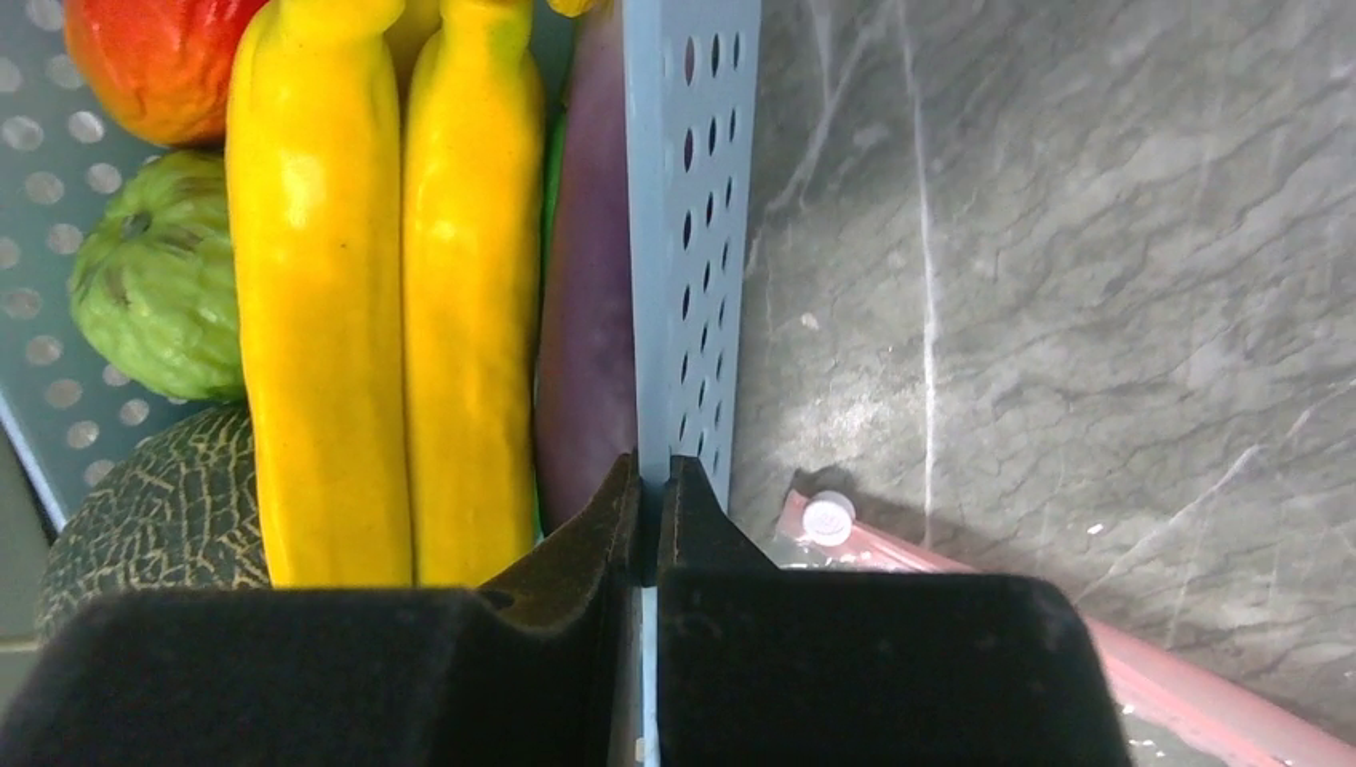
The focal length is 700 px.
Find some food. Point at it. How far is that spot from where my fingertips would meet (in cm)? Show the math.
Where the fingertips would meet: pixel (663, 468), depth ≈ 14.9 cm
Food: pixel (152, 278), depth ≈ 17.8 cm
Forward = object depth - fingertip depth = 17.8 - 14.9 = 2.9 cm
Right of the fingertips ≈ -13.4 cm
Down from the fingertips ≈ -4.5 cm
Distance = sqrt(forward^2 + right^2 + down^2) = sqrt(2.9^2 + (-13.4)^2 + (-4.5)^2) = 14.4 cm
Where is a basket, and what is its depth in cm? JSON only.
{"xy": [77, 414], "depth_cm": 20.7}
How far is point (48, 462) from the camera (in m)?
0.21
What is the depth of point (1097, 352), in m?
0.19
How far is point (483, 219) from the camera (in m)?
0.16
